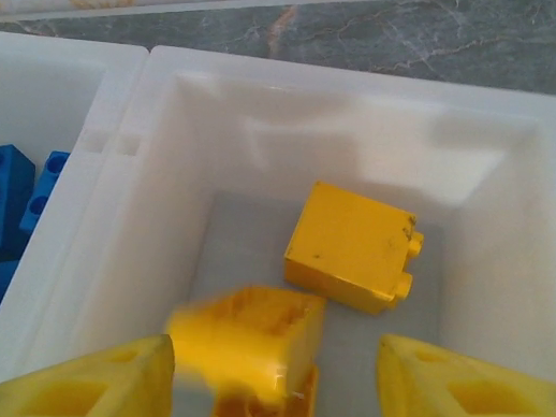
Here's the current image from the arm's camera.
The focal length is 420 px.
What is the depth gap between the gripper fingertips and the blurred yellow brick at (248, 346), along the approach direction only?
0.8 cm
